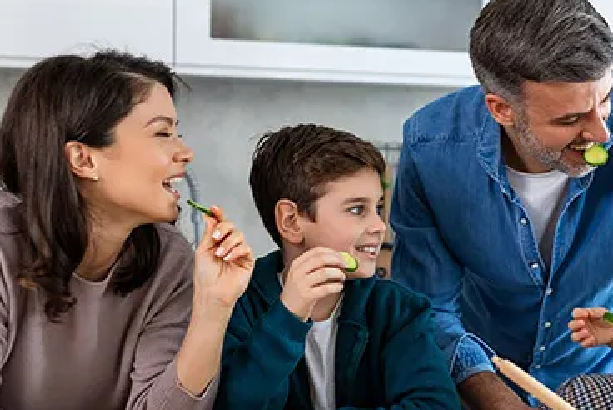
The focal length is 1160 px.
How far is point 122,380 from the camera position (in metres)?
1.74

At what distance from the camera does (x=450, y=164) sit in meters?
2.18

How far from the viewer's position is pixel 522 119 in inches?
78.9

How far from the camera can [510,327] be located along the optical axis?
2.29 metres

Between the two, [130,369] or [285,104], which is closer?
[130,369]

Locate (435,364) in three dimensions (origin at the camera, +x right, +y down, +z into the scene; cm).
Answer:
(20, 25, 179)

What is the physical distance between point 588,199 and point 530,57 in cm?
38

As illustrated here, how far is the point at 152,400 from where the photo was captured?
1634 millimetres

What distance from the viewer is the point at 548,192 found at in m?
2.17

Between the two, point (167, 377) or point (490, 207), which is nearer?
point (167, 377)

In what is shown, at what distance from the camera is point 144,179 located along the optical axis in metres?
1.71

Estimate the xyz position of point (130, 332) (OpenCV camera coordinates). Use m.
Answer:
(-0.26, 0.19, 1.74)

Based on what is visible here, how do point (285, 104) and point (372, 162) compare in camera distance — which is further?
point (285, 104)

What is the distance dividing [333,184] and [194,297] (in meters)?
0.34

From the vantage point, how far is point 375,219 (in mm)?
1918

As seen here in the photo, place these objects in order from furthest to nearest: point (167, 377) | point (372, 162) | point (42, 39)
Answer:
point (42, 39), point (372, 162), point (167, 377)

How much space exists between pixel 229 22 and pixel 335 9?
31cm

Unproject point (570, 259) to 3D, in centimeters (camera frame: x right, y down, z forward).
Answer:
(50, 10, 217)

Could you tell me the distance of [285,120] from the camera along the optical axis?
3.68 metres

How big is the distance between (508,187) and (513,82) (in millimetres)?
248

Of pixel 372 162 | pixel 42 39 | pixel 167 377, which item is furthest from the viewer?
pixel 42 39

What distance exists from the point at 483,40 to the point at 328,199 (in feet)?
1.32

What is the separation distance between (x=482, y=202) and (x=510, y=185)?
0.06 metres
